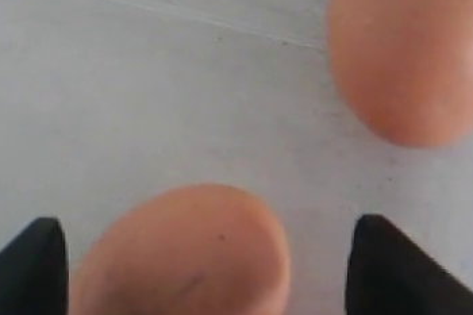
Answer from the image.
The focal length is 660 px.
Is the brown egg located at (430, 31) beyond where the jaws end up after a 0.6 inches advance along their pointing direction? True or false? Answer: true
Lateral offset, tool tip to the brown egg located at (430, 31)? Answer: Close to 45 millimeters to the right.
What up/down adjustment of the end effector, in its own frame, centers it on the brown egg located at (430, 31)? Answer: You'd move 36 millimeters up.
